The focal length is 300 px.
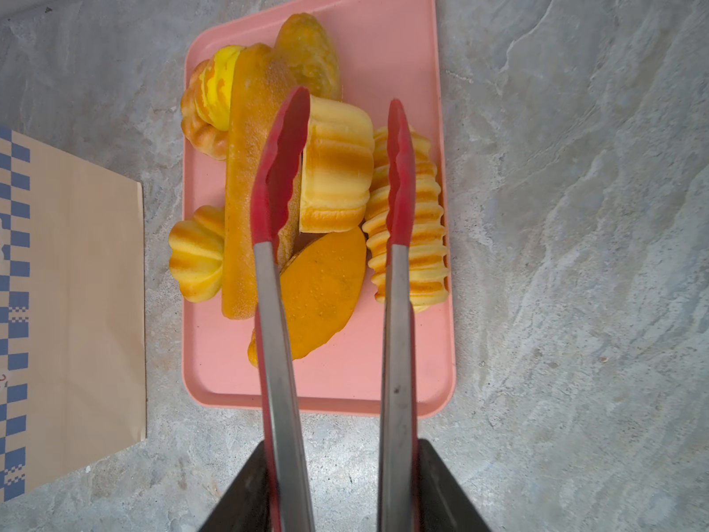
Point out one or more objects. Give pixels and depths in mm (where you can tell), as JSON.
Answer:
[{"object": "baguette", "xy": [245, 184]}, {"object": "ridged bun", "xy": [336, 170], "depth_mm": 191}, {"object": "striped roll", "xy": [415, 240]}]

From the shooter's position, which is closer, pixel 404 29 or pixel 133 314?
pixel 404 29

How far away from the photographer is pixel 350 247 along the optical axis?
249 mm

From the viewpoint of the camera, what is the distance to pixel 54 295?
253 millimetres

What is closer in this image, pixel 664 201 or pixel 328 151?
pixel 328 151

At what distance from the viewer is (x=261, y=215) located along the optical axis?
11.2 centimetres

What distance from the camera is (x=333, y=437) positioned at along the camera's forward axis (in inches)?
10.45

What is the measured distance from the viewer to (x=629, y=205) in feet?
0.785

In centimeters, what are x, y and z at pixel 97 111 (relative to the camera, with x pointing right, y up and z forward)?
(-33.2, 18.6, 38.6)

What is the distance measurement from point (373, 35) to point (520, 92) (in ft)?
0.473

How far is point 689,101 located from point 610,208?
0.086m

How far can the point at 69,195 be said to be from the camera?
0.912ft

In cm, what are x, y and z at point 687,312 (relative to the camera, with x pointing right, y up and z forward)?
(23.7, -3.1, 22.2)

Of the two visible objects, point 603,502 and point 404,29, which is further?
point 404,29

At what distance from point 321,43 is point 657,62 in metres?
0.259

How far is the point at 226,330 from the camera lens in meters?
0.301

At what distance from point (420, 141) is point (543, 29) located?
13.9 cm

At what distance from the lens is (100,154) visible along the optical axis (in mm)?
376
